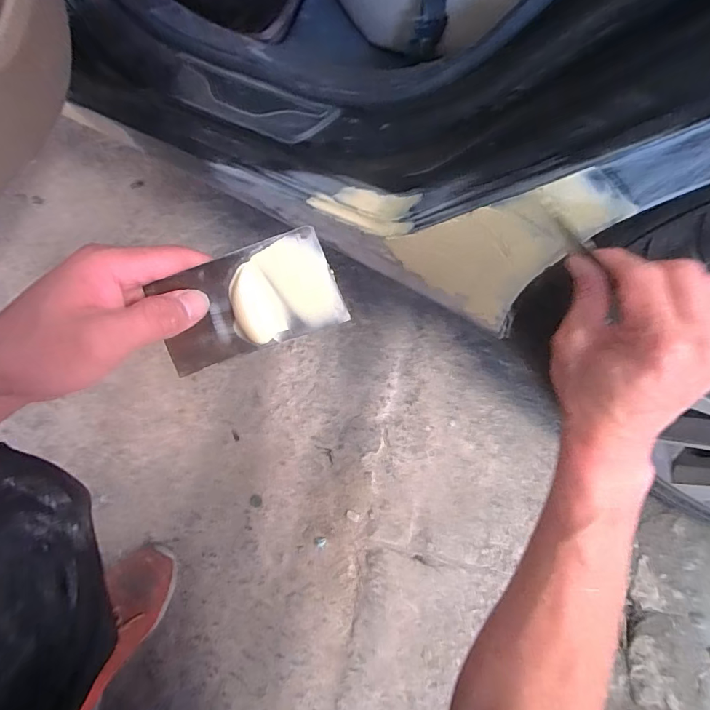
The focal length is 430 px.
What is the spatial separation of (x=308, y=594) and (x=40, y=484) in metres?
0.450

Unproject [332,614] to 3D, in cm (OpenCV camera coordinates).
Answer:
(-3.3, 37.7, 62.8)

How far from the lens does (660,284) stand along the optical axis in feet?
0.824

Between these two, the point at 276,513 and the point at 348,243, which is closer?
the point at 348,243

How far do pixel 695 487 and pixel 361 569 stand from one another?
0.478 m

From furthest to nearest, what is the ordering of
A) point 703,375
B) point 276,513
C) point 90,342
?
point 276,513 → point 703,375 → point 90,342

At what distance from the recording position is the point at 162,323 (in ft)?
0.815

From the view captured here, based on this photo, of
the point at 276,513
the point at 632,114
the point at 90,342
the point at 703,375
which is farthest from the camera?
the point at 276,513

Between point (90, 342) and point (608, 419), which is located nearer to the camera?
point (90, 342)

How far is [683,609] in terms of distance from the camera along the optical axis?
2.029ft

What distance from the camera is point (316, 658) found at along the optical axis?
607 mm

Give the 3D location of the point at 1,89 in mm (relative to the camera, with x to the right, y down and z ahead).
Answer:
(-310, -233, 379)

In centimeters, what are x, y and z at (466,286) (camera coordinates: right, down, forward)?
(12.9, -7.9, 49.9)

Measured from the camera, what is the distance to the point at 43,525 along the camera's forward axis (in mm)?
289

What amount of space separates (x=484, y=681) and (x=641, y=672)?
1.583 feet

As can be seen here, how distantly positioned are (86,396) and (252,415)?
1.018ft

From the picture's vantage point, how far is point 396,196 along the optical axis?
20.31 inches

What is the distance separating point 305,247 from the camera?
10.48 inches

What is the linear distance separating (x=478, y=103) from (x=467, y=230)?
0.395 ft

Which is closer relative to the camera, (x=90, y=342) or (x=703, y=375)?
(x=90, y=342)

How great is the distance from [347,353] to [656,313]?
0.580 meters

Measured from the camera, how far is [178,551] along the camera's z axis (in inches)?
26.63

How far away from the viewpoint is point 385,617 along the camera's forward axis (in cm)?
61.0
